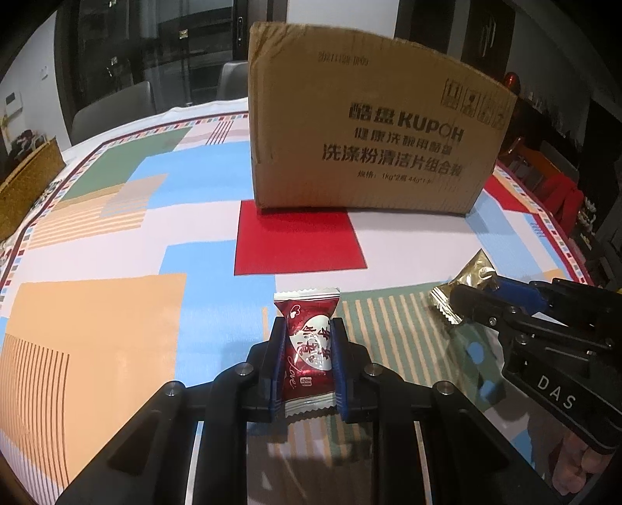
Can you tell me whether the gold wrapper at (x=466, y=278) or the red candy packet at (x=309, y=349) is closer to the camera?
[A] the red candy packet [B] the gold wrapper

A

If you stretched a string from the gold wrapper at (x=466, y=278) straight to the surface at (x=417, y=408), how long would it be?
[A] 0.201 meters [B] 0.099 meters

B

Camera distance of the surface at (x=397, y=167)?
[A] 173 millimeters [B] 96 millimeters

A

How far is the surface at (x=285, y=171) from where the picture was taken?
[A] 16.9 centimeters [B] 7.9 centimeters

A

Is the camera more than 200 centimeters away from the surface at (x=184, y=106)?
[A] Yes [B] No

B

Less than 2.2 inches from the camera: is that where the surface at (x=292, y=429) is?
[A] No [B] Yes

A

